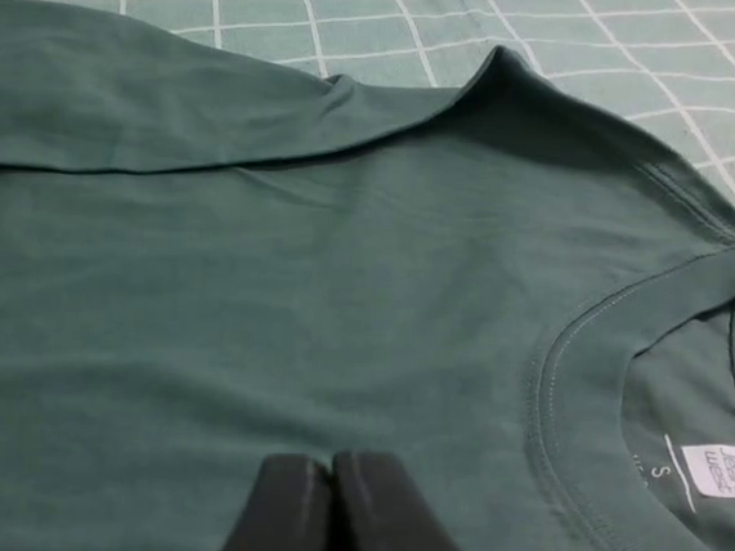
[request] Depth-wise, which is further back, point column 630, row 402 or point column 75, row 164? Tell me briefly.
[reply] Point column 75, row 164, I'd say.
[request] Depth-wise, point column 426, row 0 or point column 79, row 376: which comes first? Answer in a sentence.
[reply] Point column 79, row 376 sits closer.
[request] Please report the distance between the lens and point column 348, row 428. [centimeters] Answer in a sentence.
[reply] It's 33.7 cm away.
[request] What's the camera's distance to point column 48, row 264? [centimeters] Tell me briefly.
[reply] 40.0 cm or so.
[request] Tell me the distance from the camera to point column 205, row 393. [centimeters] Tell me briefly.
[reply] Close to 34.8 cm.
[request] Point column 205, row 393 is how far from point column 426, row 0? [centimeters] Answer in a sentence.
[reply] The distance is about 32.2 cm.
